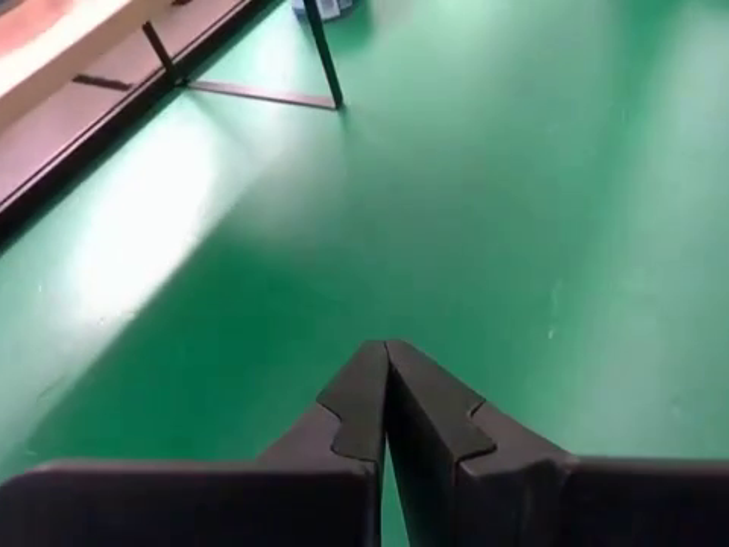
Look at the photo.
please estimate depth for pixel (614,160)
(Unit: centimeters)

About 29.6 centimeters from the camera.

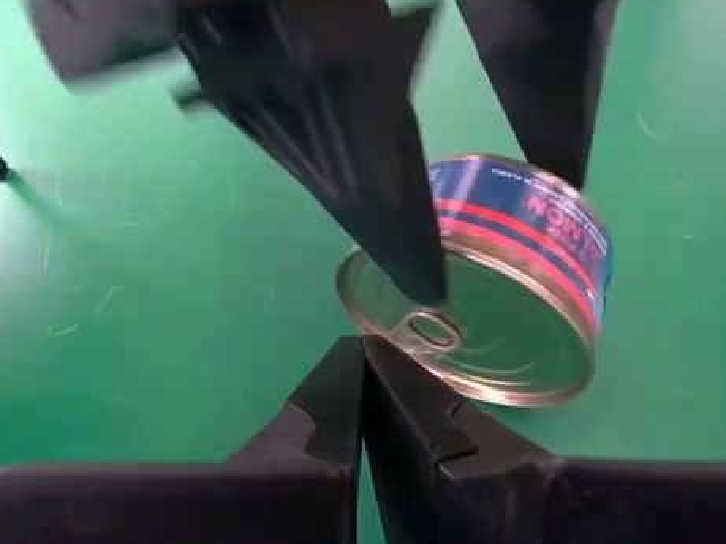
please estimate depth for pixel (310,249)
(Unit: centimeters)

About 24.6 centimeters from the camera.

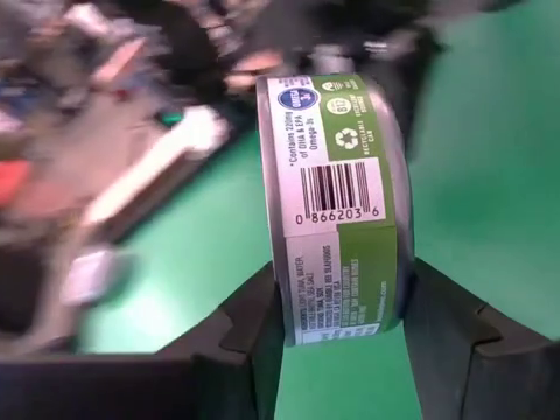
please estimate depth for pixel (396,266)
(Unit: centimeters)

About 8.8 centimeters from the camera.

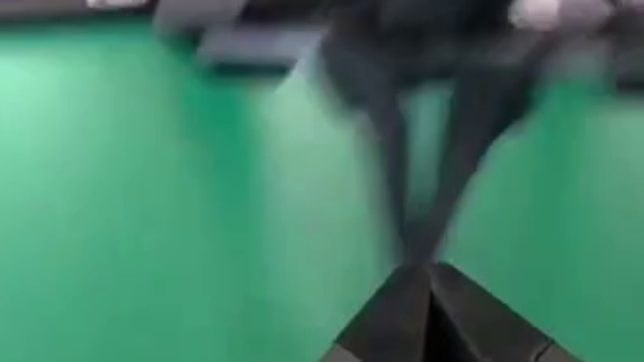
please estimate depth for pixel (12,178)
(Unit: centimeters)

About 40.9 centimeters from the camera.

